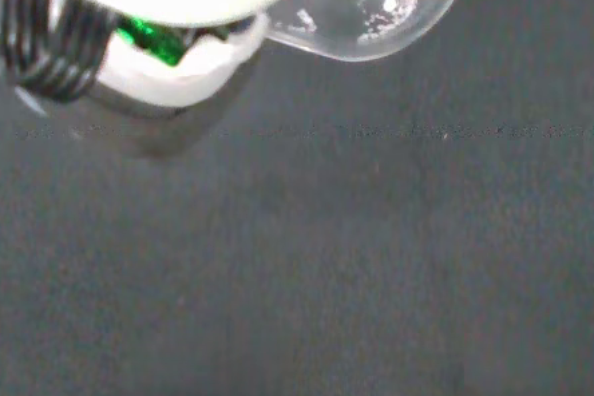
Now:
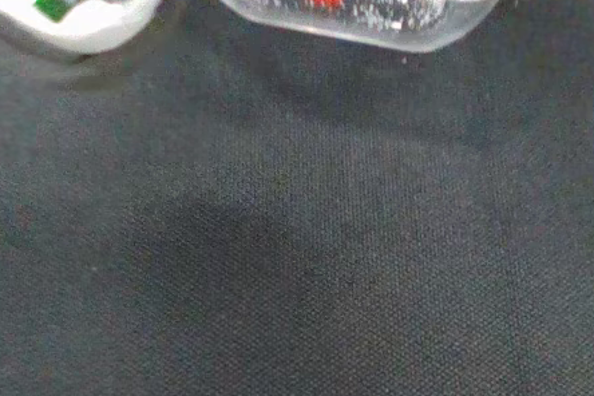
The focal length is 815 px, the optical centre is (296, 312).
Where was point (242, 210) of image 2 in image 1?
[275, 256]
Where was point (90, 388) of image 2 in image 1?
[180, 371]
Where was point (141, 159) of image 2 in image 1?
[205, 222]
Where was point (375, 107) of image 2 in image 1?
[360, 189]
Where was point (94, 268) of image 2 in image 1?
[177, 293]
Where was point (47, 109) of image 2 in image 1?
[139, 188]
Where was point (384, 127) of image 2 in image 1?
[367, 203]
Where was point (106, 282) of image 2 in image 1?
[186, 303]
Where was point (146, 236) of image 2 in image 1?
[211, 273]
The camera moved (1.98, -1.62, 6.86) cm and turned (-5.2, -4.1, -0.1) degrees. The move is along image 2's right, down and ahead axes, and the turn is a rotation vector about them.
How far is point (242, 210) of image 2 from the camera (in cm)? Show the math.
Same point in image 1: (275, 256)
Lens distortion: small
Without the rotation = (275, 256) rotated by (5.2, 4.1, 0.1) degrees = (334, 181)
Shift in x = 334 - 242 = 92 px
Pixels from centre = 334 - 296 = 38 px
Depth = (focal length × move right - pixels from centre × move ahead) / shift = (815 × 1.98 - 38 × 6.86) / 92 = (1613.7 - 260.68) / 92 = 1353.02 / 92 = 14.7 cm
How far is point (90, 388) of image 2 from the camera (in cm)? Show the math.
Same point in image 1: (180, 371)
Lens distortion: small
Without the rotation = (180, 371) rotated by (5.2, 4.1, 0.1) degrees = (239, 297)
Shift in x = 239 - 90 = 149 px
Pixels from centre = 239 - 296 = -57 px
Depth = (focal length × move right - pixels from centre × move ahead) / shift = (815 × 1.98 - (-57) × 6.86) / 149 = (1613.7 - (-391.02)) / 149 = 2004.72 / 149 = 13.5 cm
